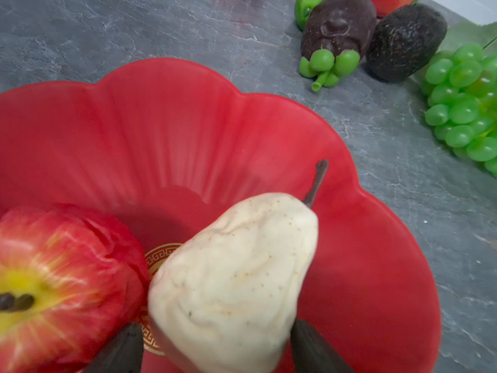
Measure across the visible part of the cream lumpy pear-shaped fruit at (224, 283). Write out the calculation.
Physical span ≈ 5.5 cm
Edge pixels: (161, 264), (297, 306)
Apparent span = √((297 - 161)² + (306 - 264)²) = 142 px
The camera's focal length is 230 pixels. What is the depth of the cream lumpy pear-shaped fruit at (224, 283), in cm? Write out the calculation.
Depth = focal length × physical span / apparent span = 230 × 5.5 / 142 = 8.9 cm
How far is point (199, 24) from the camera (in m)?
0.240
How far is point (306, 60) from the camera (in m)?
0.217
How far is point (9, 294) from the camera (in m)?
0.071
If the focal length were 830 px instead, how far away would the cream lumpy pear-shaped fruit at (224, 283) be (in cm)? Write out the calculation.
Depth = focal length × physical span / apparent span = 830 × 5.5 / 142 = 32.1 cm
